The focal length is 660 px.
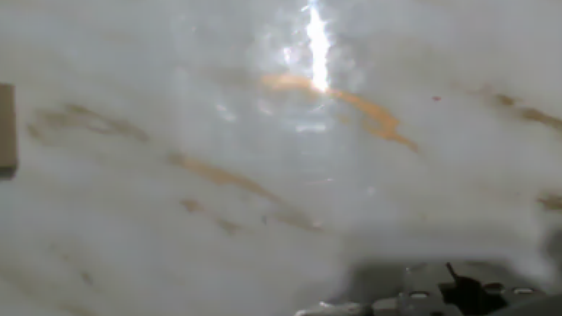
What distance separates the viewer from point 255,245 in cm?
30.3

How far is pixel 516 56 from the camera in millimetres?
300

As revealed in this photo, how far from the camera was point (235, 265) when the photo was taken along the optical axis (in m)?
0.303

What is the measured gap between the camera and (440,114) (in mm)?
301

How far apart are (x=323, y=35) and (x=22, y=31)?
0.135 metres

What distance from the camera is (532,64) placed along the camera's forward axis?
0.300m

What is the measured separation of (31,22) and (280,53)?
0.368 ft

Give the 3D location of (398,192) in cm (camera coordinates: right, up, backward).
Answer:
(5.4, -1.6, -30.1)

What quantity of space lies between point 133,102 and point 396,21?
12.6 cm

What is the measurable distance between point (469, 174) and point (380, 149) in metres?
0.043

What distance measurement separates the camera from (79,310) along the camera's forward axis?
0.303 metres

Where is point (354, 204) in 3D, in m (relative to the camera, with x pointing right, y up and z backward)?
(0.034, -0.021, -0.302)

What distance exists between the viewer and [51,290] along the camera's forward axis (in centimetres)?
30.3

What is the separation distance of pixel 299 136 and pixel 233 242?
2.23 inches

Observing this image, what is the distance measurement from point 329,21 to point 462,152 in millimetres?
87

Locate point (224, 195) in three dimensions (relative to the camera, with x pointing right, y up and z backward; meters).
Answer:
(-0.025, -0.017, -0.303)

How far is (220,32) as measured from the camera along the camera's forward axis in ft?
0.995

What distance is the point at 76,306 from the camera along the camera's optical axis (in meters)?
0.303
